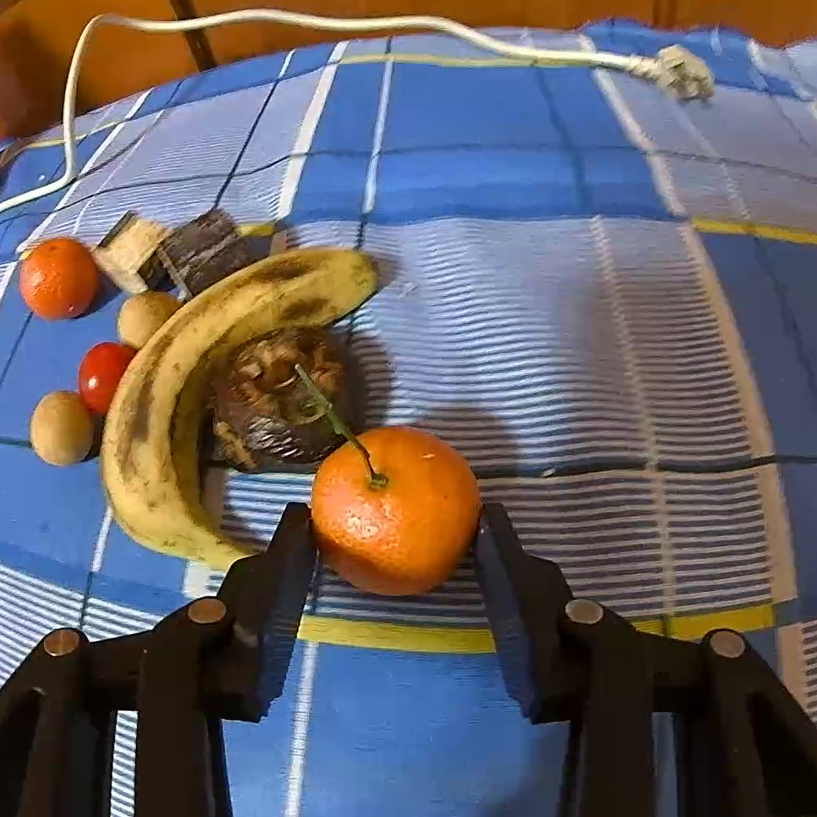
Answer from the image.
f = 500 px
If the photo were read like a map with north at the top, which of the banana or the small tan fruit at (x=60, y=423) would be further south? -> The small tan fruit
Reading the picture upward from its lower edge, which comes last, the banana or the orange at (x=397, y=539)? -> The banana
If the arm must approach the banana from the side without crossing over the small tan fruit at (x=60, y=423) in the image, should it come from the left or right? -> Right
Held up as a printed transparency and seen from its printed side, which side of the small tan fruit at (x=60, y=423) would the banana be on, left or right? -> Right
